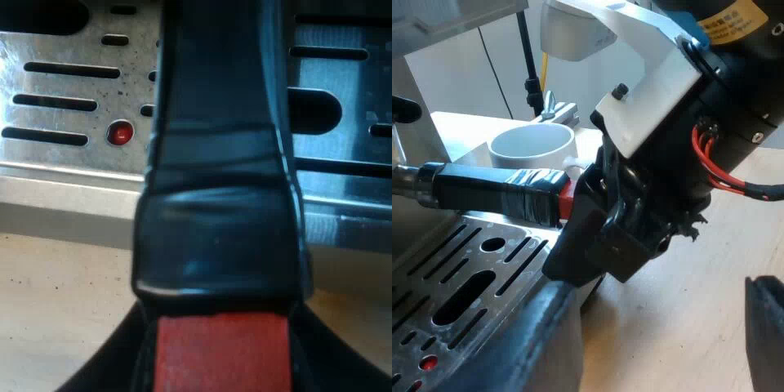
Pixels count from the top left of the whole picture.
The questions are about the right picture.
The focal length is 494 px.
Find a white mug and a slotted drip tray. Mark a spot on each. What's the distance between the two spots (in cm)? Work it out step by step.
White mug: pixel (534, 147), depth ≈ 50.7 cm
Slotted drip tray: pixel (453, 286), depth ≈ 35.2 cm
Offset in the image plane ≈ 12.0 cm
Depth offset = 50.7 - 35.2 = 15.5 cm
Total distance = √(offset in the image plane² + depth offset²) = √(12.0² + 15.5²) = 19.6 cm
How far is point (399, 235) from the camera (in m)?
0.384
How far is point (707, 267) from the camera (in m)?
0.441
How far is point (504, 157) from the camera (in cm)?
44.1
